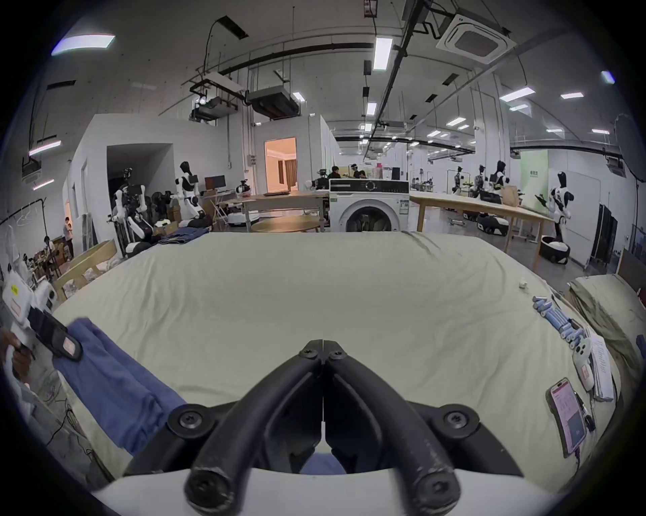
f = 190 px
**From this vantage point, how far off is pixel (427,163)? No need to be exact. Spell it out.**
Six hundred forty-four centimetres

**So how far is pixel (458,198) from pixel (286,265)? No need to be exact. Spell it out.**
One hundred sixty-six centimetres

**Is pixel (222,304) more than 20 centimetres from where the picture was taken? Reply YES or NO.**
YES

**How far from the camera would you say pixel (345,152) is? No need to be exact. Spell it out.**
Seven hundred thirty centimetres

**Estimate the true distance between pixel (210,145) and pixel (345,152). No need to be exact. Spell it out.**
Five hundred thirty centimetres

